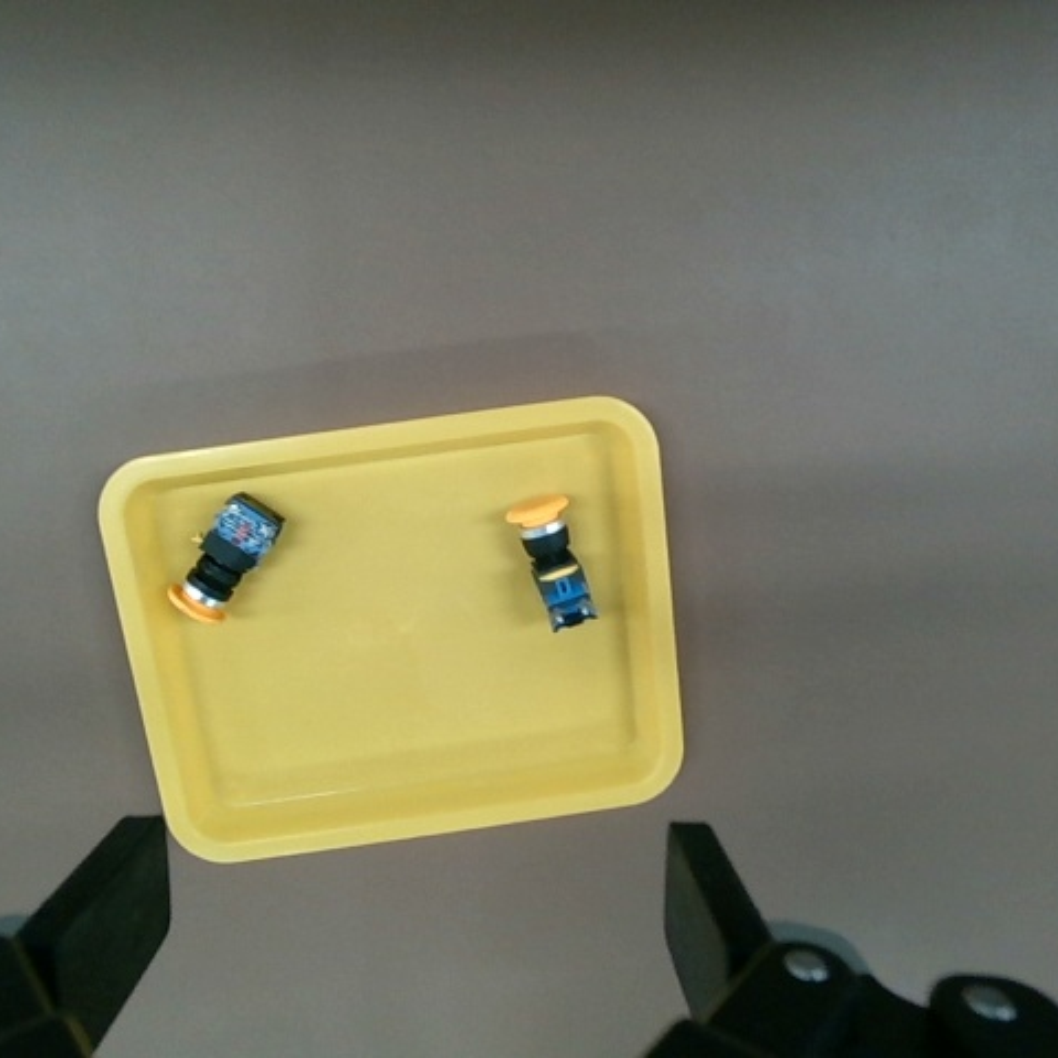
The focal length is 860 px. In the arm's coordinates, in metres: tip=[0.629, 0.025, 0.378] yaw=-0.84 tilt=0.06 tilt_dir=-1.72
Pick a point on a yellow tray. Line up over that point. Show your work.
Yellow tray: at (393, 706)
Spot straight below the gripper: (437, 530)
Gap right in the image ~ -0.032 m
Gap up in the image ~ -0.116 m
Image right, in the arm's axes = (cos(yaw), sin(yaw)) = (cos(-0.84), sin(-0.84)) = (0.667, -0.745)
Image up, in the arm's axes = (-sin(yaw), cos(yaw)) = (0.745, 0.667)
Move = gap right * image right + gap up * image up = -0.032 * (0.667, -0.745) + (-0.116) * (0.745, 0.667) = (-0.108, -0.054) m
Target = tip + move = (0.629, 0.025) + (-0.108, -0.054) = (0.521, -0.029) m
Distance to move = sqrt((-0.108)**2 + (-0.054)**2) = 0.121 m
Lined up before moving (within 0.02 m)? 0.121 >= 0.02, so no
